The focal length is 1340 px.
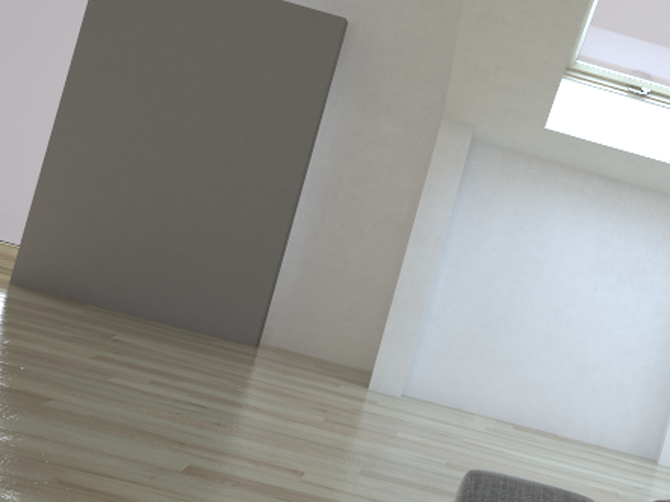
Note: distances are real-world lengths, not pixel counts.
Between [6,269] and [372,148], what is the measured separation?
2.62 meters

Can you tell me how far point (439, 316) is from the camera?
8.43 m

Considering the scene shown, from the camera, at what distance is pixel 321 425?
6467 millimetres

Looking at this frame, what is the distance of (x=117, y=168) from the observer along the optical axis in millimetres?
9155

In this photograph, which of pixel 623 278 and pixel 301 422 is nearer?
pixel 301 422

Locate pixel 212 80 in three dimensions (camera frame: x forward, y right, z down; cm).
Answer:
(910, -77, -111)

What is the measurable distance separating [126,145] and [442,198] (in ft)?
7.19

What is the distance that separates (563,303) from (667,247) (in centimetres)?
75

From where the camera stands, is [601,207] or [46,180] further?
[46,180]

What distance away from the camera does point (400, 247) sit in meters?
9.29

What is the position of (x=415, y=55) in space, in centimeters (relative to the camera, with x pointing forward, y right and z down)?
(929, 55, -134)

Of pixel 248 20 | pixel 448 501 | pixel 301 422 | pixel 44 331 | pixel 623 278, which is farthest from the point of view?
pixel 248 20

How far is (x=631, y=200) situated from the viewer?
8313mm

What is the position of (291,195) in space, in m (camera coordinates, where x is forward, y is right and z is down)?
(9.05, -0.27, -0.36)

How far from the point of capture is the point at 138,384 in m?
6.38

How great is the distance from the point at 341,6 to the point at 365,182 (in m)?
1.20

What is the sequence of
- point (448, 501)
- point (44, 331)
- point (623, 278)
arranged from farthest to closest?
point (623, 278) > point (44, 331) > point (448, 501)

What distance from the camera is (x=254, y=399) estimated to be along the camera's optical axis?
6.77 m

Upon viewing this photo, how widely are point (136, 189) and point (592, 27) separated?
326cm

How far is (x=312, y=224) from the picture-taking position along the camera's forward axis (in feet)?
30.7

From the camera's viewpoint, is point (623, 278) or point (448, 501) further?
point (623, 278)

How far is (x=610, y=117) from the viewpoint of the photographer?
7934 millimetres

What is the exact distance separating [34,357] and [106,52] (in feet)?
10.7
